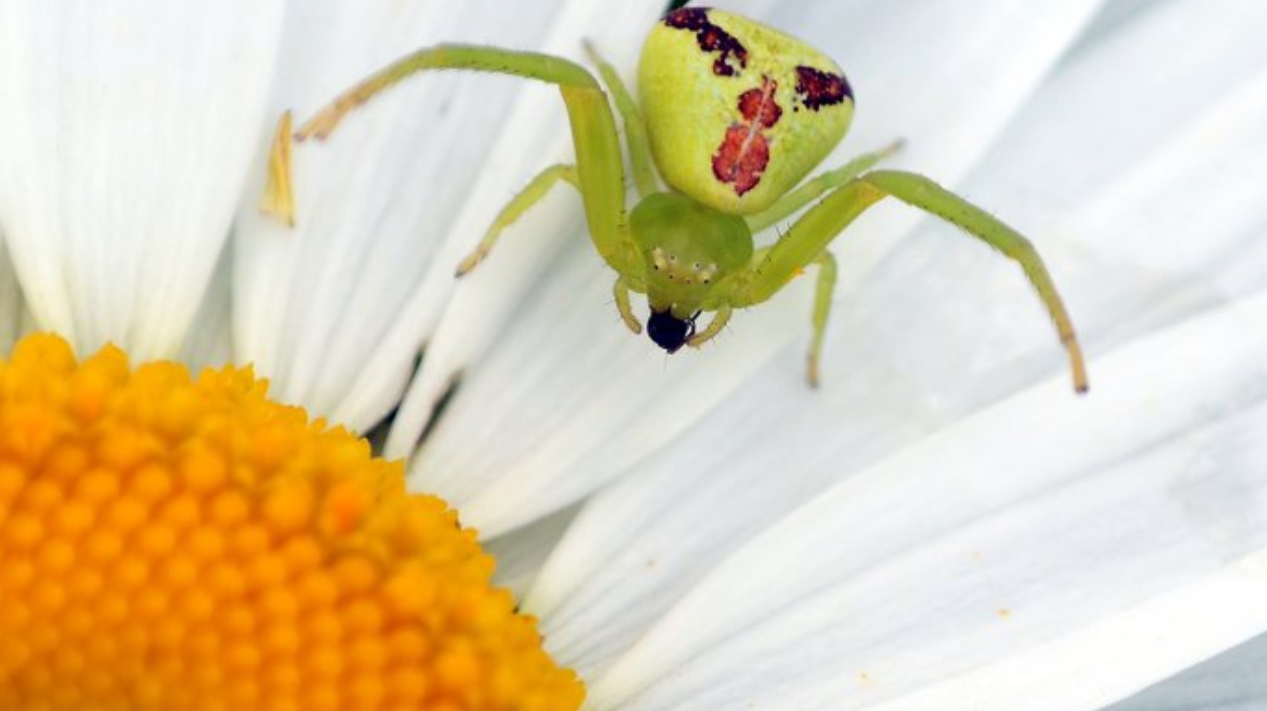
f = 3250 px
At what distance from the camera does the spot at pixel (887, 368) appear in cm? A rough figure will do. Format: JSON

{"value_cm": 5}

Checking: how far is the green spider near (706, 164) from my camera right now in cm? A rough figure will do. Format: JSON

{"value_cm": 5}

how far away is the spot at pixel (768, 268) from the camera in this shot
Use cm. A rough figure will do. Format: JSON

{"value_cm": 5}

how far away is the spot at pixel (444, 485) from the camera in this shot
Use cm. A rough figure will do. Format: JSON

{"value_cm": 5}

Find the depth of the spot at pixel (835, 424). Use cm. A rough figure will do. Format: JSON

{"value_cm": 5}

